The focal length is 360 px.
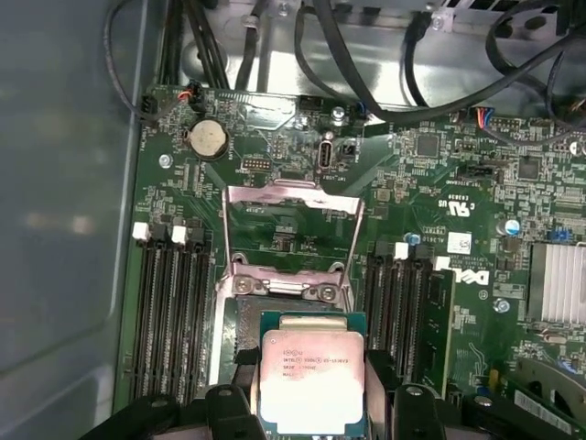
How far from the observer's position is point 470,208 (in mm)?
204

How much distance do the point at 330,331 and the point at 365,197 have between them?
8.5 cm

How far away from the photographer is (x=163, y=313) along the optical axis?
0.202 meters

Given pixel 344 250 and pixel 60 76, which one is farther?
pixel 344 250

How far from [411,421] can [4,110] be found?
0.148 metres

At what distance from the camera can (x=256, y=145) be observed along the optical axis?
0.206m

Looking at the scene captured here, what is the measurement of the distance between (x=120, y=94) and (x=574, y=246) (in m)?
0.252

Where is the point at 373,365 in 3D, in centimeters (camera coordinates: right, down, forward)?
(2.8, 5.0, 12.8)

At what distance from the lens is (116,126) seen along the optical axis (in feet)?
0.606

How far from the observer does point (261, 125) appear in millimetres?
206

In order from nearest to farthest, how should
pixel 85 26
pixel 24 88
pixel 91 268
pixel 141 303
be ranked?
pixel 24 88 < pixel 85 26 < pixel 91 268 < pixel 141 303

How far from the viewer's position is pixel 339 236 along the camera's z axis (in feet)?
0.670

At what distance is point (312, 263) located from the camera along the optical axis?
0.668ft

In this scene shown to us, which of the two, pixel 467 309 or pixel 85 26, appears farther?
pixel 467 309

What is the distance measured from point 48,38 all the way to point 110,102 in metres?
0.048

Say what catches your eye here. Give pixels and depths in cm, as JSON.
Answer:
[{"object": "cpu", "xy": [311, 379], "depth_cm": 14.5}, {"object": "metal bracket", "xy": [288, 229], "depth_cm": 20.4}, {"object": "socket", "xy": [247, 329], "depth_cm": 20.0}]

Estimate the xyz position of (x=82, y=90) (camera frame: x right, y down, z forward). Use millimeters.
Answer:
(-89, -57, 152)

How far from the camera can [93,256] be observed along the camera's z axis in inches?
6.89
